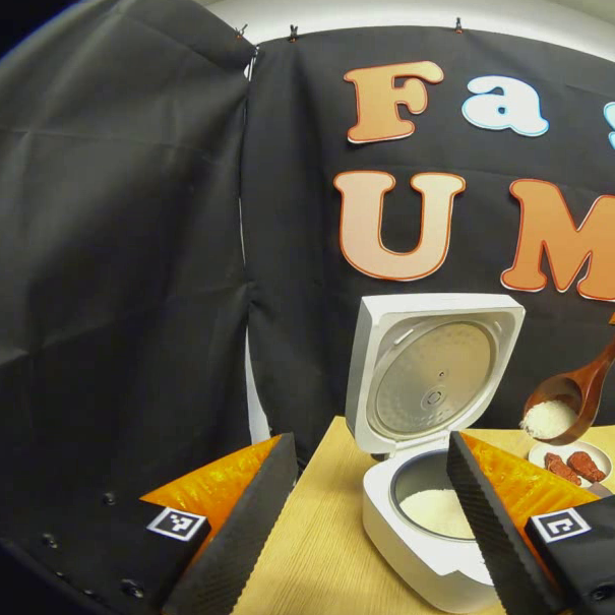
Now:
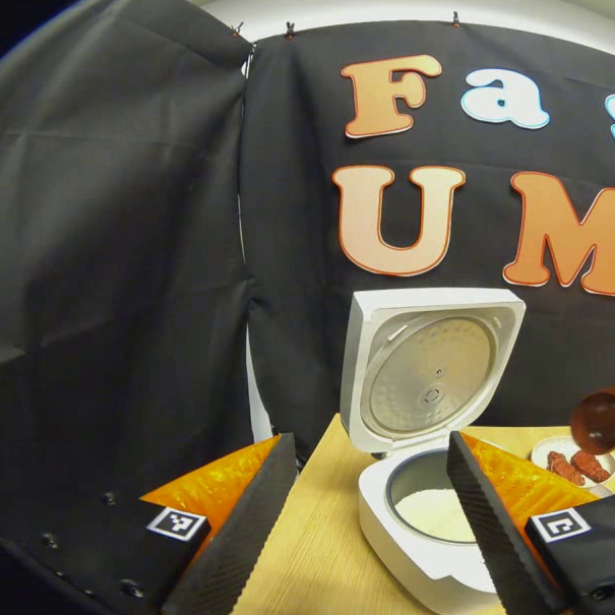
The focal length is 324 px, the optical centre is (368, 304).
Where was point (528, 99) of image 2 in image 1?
[528, 106]
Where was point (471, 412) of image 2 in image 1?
[471, 413]
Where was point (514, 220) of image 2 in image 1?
[513, 226]
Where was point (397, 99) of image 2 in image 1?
[399, 105]
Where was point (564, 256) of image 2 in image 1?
[561, 262]
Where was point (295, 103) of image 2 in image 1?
[297, 107]
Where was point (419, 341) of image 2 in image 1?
[423, 344]
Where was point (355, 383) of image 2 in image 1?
[362, 386]
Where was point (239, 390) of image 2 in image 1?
[238, 392]
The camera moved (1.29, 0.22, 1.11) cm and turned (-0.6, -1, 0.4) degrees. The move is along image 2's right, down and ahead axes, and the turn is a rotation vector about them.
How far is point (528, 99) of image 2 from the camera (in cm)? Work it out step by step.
Match in image 1: (528, 106)
Lens distortion: too large to triangulate
Depth by eye ≈ 58.3 cm
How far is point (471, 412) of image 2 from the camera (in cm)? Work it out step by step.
Match in image 1: (471, 413)
Lens distortion: too large to triangulate
Depth by eye ≈ 42.5 cm
